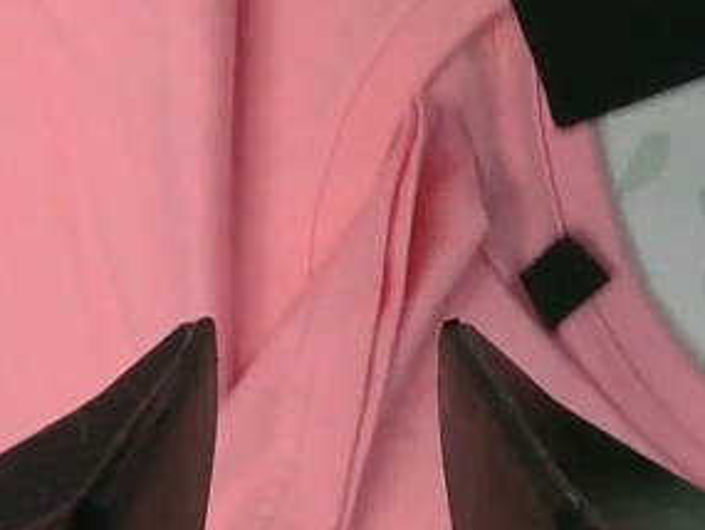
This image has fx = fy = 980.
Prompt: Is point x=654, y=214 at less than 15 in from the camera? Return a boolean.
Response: True

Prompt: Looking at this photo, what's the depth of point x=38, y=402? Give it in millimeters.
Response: The depth is 317 mm.

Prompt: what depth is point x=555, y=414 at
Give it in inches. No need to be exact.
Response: Maybe 4 in.

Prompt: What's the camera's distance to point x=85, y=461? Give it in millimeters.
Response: It's 91 mm away.

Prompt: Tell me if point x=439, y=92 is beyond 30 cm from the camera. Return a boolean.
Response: False

